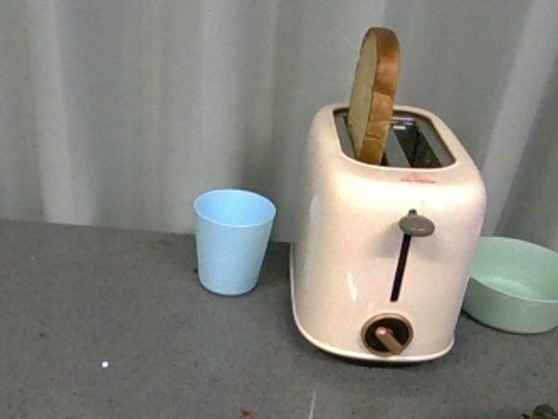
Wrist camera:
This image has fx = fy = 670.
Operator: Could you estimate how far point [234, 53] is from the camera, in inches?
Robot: 27.2 inches
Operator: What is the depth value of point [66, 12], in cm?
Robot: 65.7 centimetres
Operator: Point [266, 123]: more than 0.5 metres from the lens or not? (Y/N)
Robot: Y
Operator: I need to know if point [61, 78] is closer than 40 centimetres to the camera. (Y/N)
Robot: N
